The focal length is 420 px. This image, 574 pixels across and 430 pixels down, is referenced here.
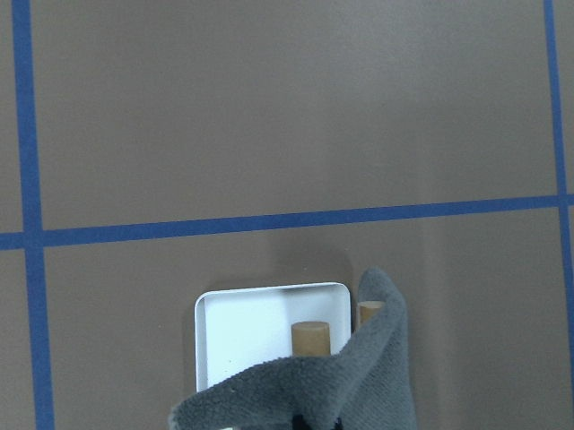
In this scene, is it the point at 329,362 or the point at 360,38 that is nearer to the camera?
the point at 329,362

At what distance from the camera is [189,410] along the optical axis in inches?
6.40

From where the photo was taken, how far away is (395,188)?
0.31 m

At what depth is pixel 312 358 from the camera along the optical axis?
0.17 metres

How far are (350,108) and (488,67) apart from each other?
0.13m

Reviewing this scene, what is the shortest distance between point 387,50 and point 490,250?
0.573ft

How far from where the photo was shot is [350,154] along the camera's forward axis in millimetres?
301

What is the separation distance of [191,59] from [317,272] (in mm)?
166

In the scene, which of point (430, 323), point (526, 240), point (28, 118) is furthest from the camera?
point (526, 240)

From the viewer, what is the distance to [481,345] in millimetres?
326

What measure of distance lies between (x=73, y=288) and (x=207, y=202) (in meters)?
0.10

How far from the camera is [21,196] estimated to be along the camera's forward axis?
245 mm

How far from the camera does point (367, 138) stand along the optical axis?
1.000 ft

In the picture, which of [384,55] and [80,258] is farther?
[384,55]

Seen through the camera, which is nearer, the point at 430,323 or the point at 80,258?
the point at 80,258

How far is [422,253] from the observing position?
0.32 m

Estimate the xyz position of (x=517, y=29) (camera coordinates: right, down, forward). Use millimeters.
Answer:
(190, -156, 344)

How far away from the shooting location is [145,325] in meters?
0.26

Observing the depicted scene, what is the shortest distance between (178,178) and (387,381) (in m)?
0.17

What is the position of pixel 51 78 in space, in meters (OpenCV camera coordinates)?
(-0.142, -0.084, 0.250)

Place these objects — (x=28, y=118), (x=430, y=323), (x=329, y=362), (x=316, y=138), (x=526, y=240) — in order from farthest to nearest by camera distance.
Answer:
(x=526, y=240), (x=430, y=323), (x=316, y=138), (x=28, y=118), (x=329, y=362)

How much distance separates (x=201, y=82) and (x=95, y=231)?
0.12 m

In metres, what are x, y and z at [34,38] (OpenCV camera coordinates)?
(-0.152, -0.108, 0.248)
